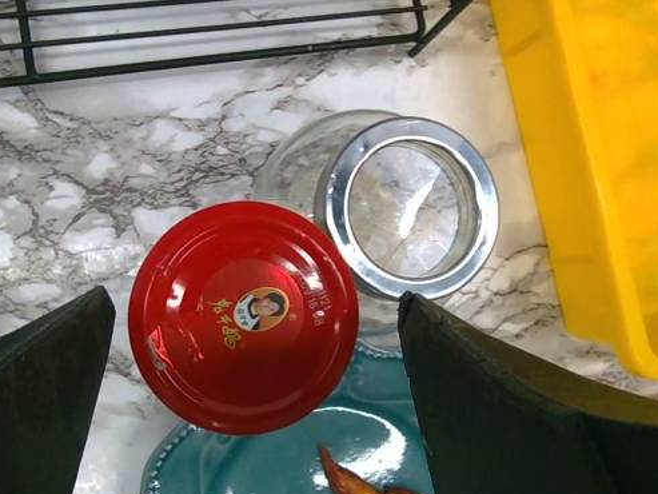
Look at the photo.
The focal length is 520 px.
Prompt: Ignoring left-right and up-down, how far ahead of the fingers along the approach axis is the yellow tray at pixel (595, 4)? Use a full sentence.
Response: The forward distance from the fingertips along the tool axis to the yellow tray is 24.6 cm.

Prompt: How far do I shift left or right to line up with the yellow tray? Use a full sentence.
Response: Laterally, the yellow tray lies away from the gripper tips by 21.3 cm to the right.

Prompt: How far does the small jar at pixel (397, 187) sit from the gripper fingertips? Reply in plain English.
Response: Straight-line range from the fingertips to the small jar at pixel (397, 187): 7.8 cm.

